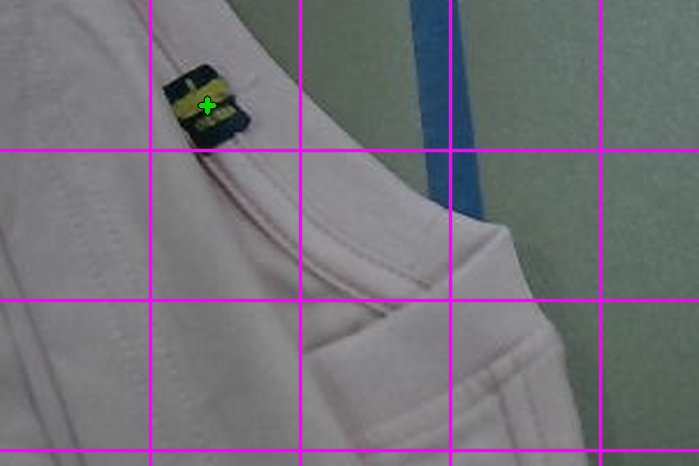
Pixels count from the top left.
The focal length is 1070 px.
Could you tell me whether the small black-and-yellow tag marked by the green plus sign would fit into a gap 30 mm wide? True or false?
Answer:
true
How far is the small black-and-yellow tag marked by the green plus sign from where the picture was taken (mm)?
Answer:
213 mm
